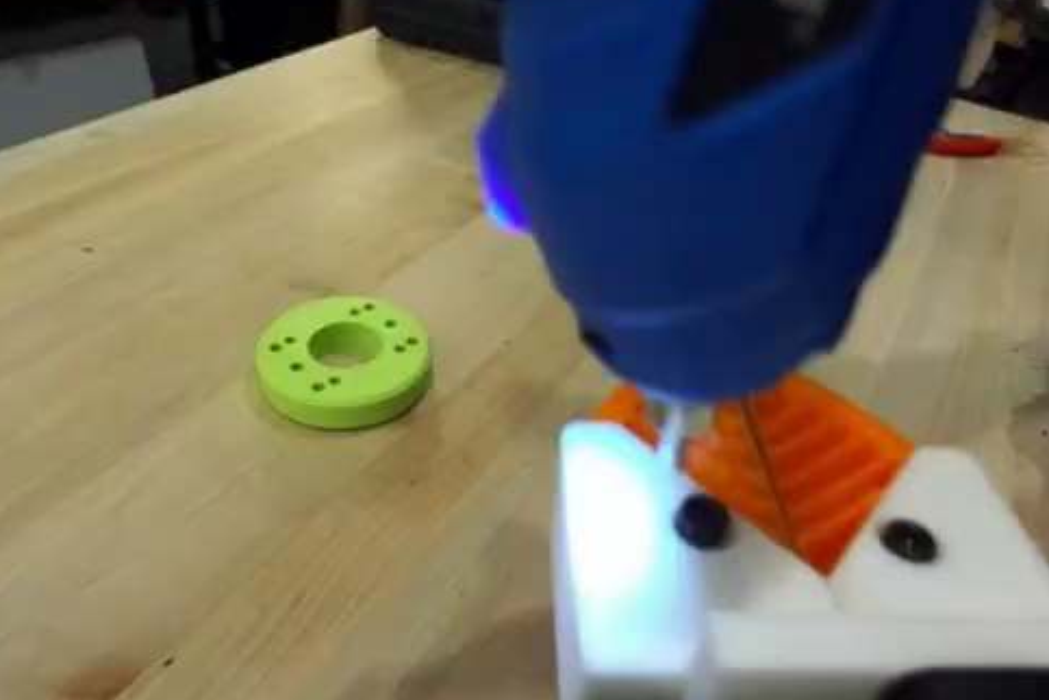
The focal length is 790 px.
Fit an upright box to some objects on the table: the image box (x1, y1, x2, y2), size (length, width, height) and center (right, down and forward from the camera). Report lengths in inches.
- green round disc: [254, 296, 432, 428]; [3.3, 3.2, 0.8]; [-3.7, 0.3, 16.2] in

